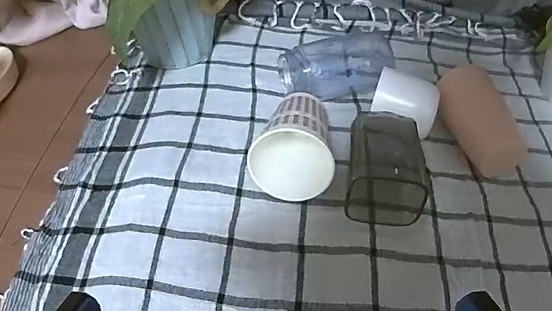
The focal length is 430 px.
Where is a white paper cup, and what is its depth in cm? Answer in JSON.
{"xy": [292, 164], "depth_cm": 36.8}
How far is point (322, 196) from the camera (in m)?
0.40
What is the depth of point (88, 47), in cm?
61.3
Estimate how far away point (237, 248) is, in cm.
36.0
